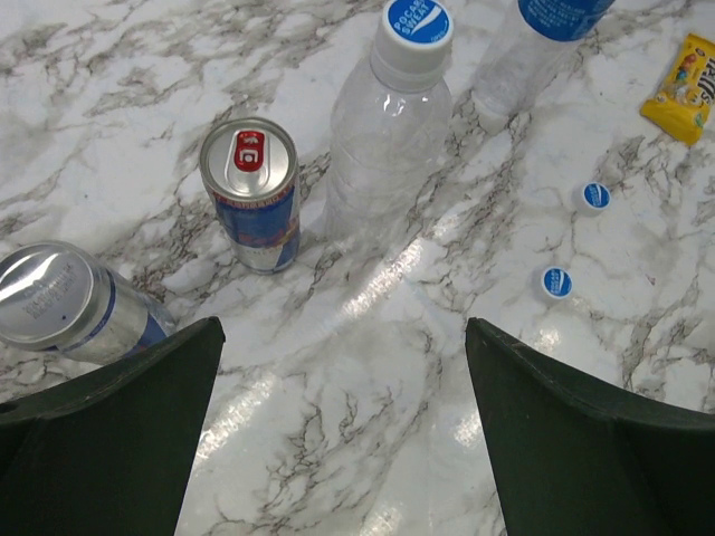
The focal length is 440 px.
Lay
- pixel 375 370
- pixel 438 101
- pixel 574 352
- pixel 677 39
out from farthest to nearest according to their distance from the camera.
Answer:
pixel 677 39
pixel 574 352
pixel 375 370
pixel 438 101

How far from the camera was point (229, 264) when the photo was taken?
1.141 feet

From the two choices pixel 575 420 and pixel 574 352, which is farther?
pixel 574 352

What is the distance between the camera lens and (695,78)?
0.439 meters

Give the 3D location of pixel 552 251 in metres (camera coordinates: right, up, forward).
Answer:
(0.170, 0.019, 0.386)

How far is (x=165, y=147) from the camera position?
0.369 metres

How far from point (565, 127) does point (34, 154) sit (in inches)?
18.79

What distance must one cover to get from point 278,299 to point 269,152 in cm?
14.0

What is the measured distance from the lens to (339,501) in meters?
0.308

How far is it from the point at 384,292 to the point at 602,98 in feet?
1.028

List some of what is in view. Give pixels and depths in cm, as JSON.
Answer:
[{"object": "blue cap", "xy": [413, 22], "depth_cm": 16.8}, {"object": "unlabelled bottle", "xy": [391, 123], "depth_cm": 19.6}]

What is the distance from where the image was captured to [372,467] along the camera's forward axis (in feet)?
1.041

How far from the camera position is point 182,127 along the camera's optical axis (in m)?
0.377

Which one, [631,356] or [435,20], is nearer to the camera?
[435,20]

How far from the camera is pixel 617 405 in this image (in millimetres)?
75

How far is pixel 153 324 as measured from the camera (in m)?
0.275

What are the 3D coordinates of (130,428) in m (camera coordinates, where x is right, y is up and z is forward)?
(-0.049, -0.033, 0.093)

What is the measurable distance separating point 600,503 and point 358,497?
27.5 cm
